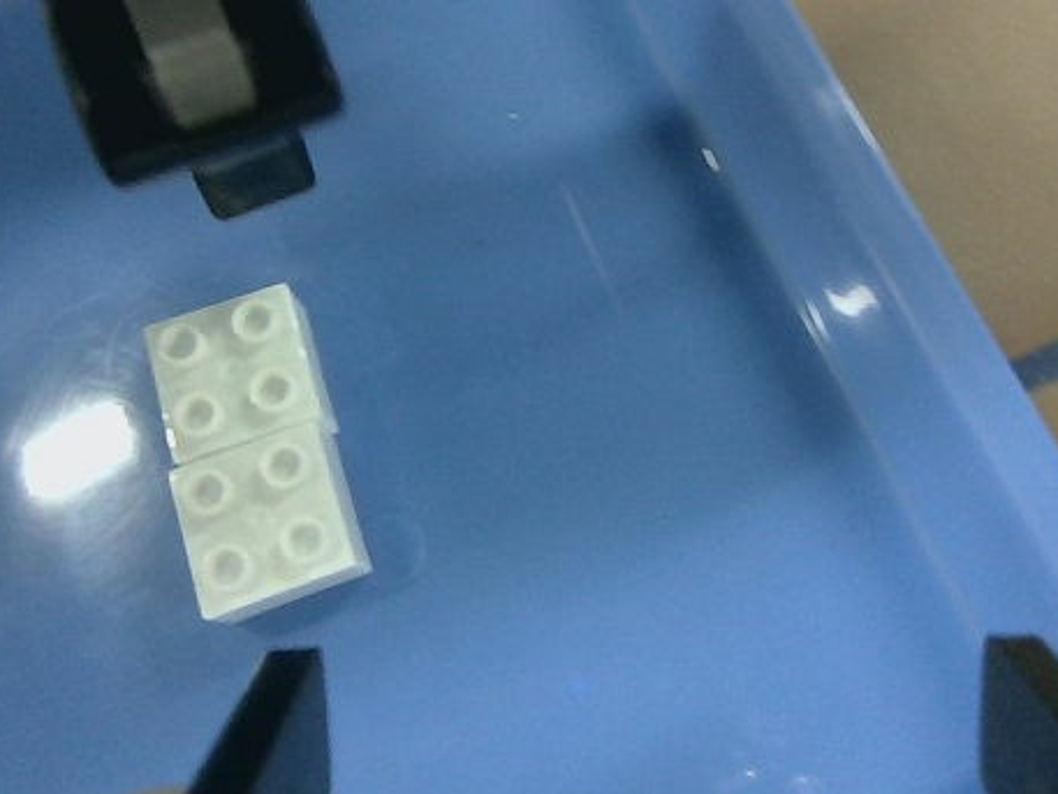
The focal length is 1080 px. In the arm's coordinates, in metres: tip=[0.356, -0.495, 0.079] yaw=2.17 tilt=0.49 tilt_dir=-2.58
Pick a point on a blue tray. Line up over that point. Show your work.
Blue tray: at (709, 480)
Where the gripper would land: (620, 680)
Offset right in the picture ≈ 0.022 m
Offset up in the picture ≈ 0.043 m
Picture right, in the arm's axes = (cos(yaw), sin(yaw)) = (cos(2.17), sin(2.17)) = (-0.564, 0.826)
Picture up, in the arm's axes = (-sin(yaw), cos(yaw)) = (-0.826, -0.564)
Move = offset right × picture right + offset up × picture up = 0.022 × (-0.564, 0.826) + 0.043 × (-0.826, -0.564) = (-0.048, -0.006) m
New position = tip + move = (0.356, -0.495) + (-0.048, -0.006) = (0.308, -0.501) m
Distance to move = √((-0.048)² + (-0.006)²) = 0.048 m
Lined up to begin with (within 0.02 m)? 0.048 ≥ 0.02, so no
